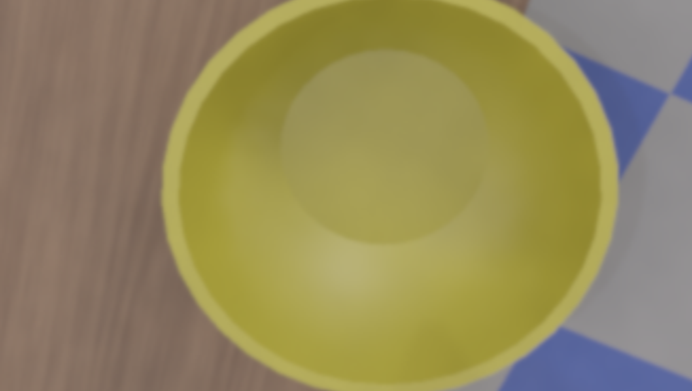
The picture puts the bowl at pixel (389,188) at a depth of ten inches.
The spot at (372,88) has a depth from the camera of ten inches.
The spot at (512,209) and the spot at (480,11) differ in depth, and the closer of them is the spot at (480,11).
The range from the camera to the spot at (612,338) is eleven inches.
From the viewpoint of this photo, the spot at (319,360) is ten inches away.
A string stretched from the spot at (480,11) to the bowl at pixel (389,188) would measure two inches.
The z-distance from the camera to the spot at (457,154) is ten inches.
